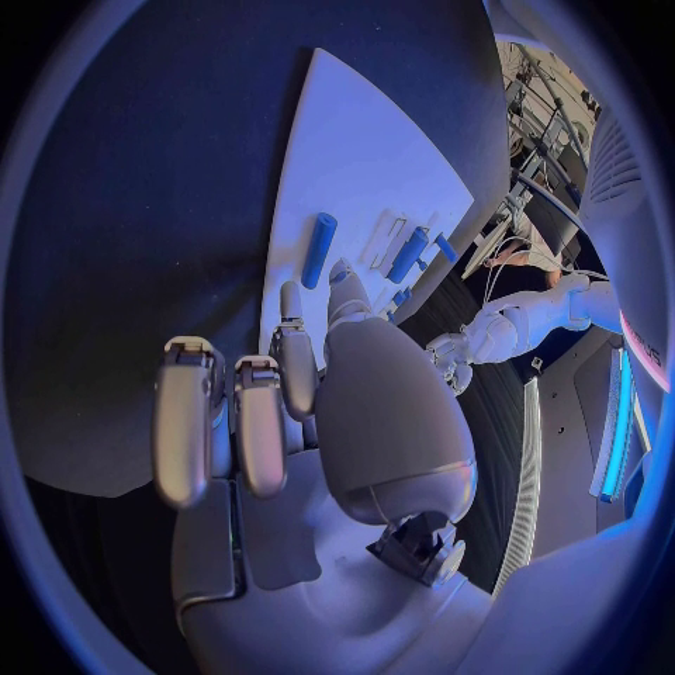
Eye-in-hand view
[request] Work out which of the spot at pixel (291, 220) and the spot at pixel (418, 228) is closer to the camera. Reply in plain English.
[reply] Depth-wise, of the spot at pixel (291, 220) and the spot at pixel (418, 228), the nearer is the spot at pixel (291, 220).
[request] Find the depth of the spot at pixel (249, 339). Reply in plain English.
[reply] Along the camera's viewing axis, the spot at pixel (249, 339) is 17.8 centimeters out.
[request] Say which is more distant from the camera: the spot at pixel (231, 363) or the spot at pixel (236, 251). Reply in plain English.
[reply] From the camera's viewpoint, the farther of the spot at pixel (231, 363) and the spot at pixel (236, 251) is the spot at pixel (231, 363).
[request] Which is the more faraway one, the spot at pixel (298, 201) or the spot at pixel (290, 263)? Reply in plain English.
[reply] From the camera's viewpoint, the farther of the spot at pixel (298, 201) and the spot at pixel (290, 263) is the spot at pixel (290, 263).
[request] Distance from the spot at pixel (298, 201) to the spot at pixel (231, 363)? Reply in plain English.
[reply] The Euclidean distance from the spot at pixel (231, 363) to the spot at pixel (298, 201) measures 14.7 centimeters.
